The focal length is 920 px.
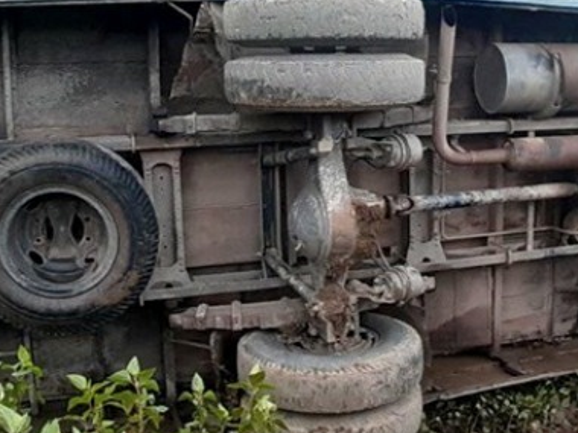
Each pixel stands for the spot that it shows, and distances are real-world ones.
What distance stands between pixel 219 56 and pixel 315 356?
5.00ft

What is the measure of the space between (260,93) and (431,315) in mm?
2000

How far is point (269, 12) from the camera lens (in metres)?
3.75

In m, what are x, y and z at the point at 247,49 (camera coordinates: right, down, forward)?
(-0.19, -0.76, 4.19)

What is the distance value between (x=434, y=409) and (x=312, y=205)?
4.66 ft

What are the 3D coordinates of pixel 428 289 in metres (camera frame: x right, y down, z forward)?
(0.67, 0.35, 4.39)

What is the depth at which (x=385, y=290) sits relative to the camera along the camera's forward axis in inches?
166

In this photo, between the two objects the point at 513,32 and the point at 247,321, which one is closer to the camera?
the point at 247,321

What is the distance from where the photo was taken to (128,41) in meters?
4.50

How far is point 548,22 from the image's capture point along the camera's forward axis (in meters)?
5.26

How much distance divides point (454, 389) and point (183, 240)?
5.29ft

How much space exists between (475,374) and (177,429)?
5.55ft

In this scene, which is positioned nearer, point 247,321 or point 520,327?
point 247,321

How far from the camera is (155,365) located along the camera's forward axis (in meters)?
4.72

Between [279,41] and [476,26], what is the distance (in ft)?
5.72

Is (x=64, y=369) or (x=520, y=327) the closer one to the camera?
(x=64, y=369)

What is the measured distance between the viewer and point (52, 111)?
448 cm

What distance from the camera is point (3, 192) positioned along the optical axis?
4.01 meters

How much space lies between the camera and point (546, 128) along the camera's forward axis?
509 centimetres

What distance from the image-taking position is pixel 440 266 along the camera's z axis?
5.02 m

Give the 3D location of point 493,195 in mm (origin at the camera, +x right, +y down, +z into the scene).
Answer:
(1095, -114, 4827)
